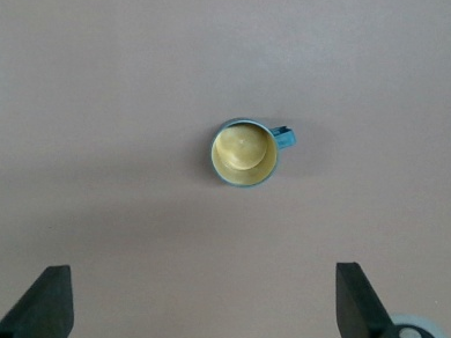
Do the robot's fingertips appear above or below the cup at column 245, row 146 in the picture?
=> below
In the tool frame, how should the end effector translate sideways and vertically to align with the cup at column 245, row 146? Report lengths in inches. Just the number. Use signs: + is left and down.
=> (-1.2, 1.8)
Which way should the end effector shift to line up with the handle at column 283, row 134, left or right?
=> right
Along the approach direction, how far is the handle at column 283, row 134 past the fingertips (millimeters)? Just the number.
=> 433
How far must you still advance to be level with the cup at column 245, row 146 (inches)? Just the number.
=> 17.6
